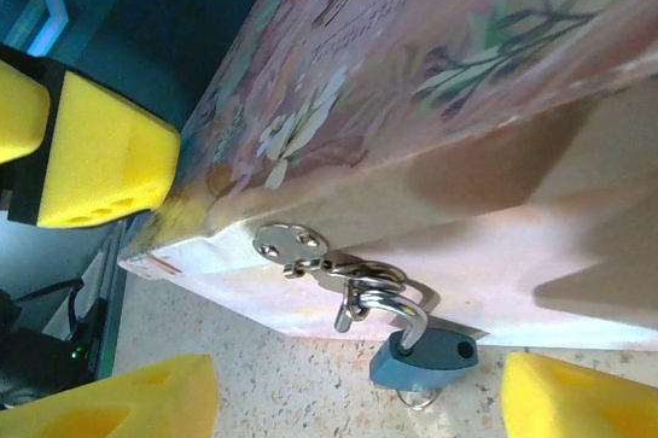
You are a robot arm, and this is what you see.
Moving sideways at a steady speed, the pink illustrated tin at pixel 470,64 would exit the picture slowest by heading which way, left or right?
left
From which side should air be blown at the pink illustrated tin at pixel 470,64 to move it toward the photo's middle, left or right?
right
